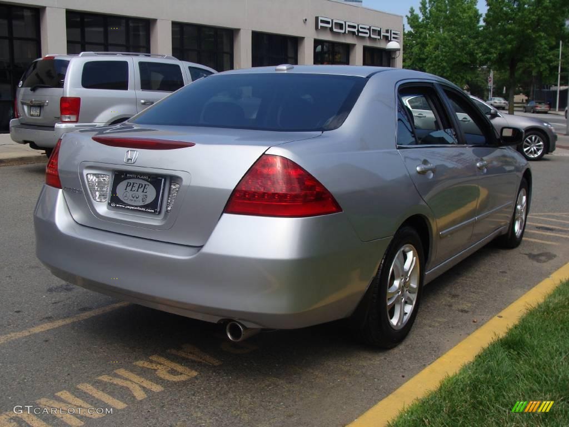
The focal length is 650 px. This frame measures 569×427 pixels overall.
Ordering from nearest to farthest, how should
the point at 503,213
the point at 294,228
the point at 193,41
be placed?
the point at 294,228 → the point at 503,213 → the point at 193,41

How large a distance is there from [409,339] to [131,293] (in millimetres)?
1785

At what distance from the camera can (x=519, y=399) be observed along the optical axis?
3.03m

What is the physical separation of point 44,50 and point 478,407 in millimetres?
17630

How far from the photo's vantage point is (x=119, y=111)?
10.9m

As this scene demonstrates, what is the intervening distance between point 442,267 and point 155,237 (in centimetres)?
217

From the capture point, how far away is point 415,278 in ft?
13.3

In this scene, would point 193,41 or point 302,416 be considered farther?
point 193,41

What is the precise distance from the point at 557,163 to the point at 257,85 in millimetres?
13314

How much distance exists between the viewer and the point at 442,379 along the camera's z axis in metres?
3.36

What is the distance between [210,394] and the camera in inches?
129

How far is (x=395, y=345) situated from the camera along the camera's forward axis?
3.91 meters

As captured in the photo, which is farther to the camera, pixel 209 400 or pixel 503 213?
pixel 503 213

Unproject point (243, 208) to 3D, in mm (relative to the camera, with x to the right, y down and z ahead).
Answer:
(-194, -25, 3062)

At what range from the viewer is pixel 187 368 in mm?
3572

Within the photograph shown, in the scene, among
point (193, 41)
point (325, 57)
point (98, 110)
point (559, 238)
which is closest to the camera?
point (559, 238)

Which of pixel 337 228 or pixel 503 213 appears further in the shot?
pixel 503 213

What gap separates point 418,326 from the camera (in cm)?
434

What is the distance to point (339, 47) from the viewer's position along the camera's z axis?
93.7 feet

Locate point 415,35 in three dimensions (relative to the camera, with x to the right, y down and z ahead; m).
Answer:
(10.77, -14.60, 53.66)

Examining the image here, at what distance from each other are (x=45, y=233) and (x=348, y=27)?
25878mm

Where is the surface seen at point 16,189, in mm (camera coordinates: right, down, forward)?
(-3889, -343, 9516)

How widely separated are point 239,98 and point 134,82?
7558 mm
